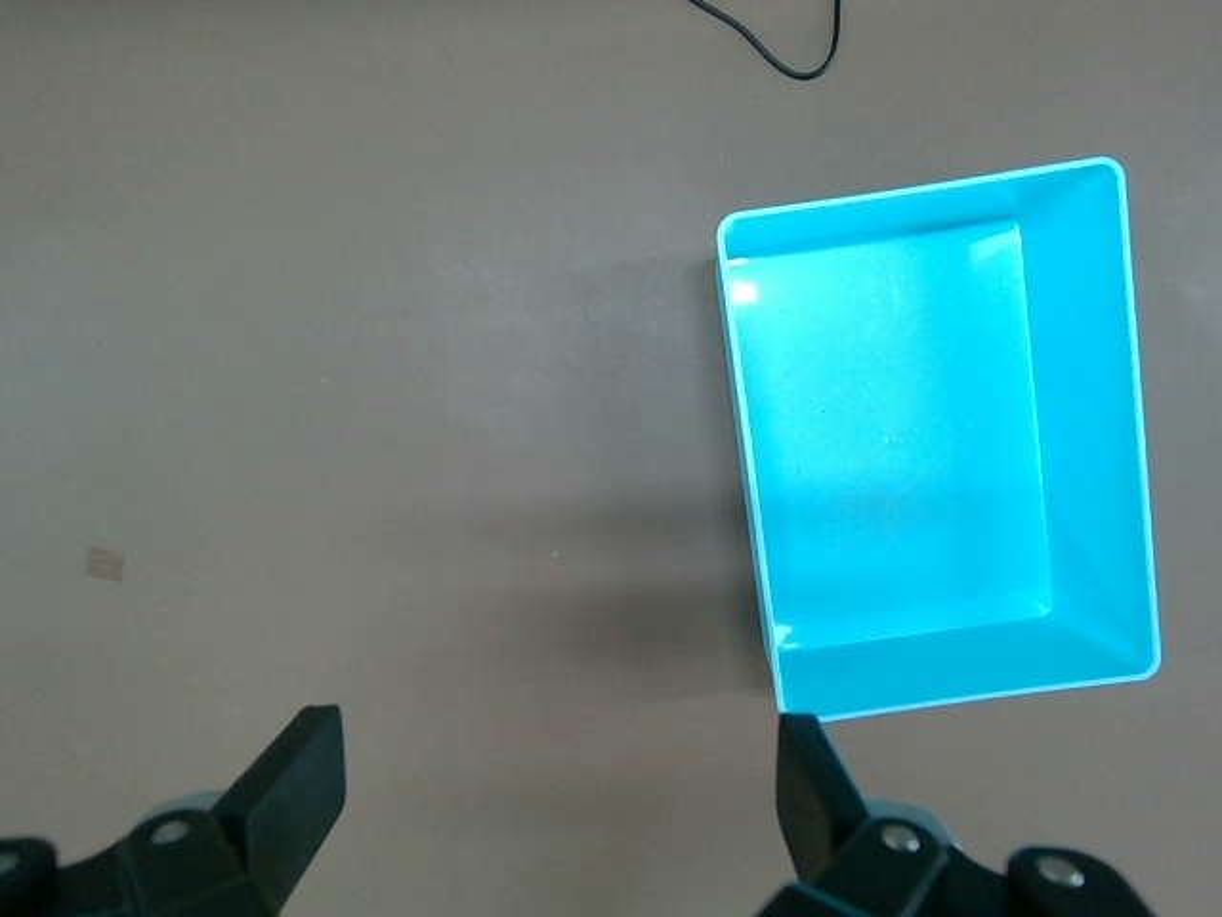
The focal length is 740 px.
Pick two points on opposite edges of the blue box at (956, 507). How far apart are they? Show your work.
Physical span ≈ 32.4 cm
Endpoints: (915, 187), (981, 697)
Span in the image = √((981 − 915)² + (697 − 187)²) = 514 px
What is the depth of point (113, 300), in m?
0.552
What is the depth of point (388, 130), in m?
0.535
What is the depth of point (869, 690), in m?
0.495
